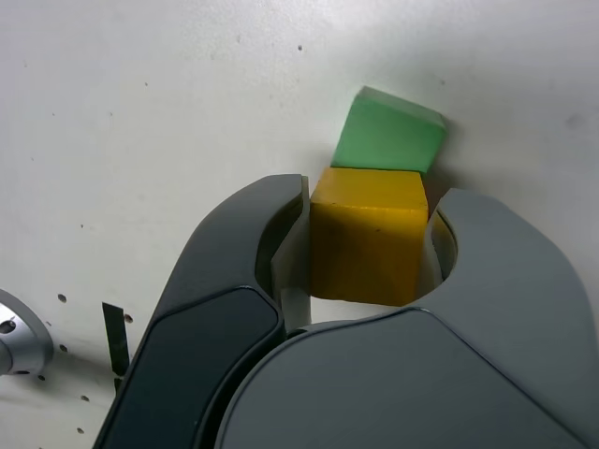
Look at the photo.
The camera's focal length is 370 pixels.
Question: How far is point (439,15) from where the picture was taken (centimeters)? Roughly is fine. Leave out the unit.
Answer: 16

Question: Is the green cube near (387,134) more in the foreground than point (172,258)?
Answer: yep

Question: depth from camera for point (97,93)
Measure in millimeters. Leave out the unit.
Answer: 222

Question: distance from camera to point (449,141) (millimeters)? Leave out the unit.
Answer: 184

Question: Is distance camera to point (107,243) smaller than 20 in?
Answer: yep

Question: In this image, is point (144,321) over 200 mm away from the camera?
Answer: yep

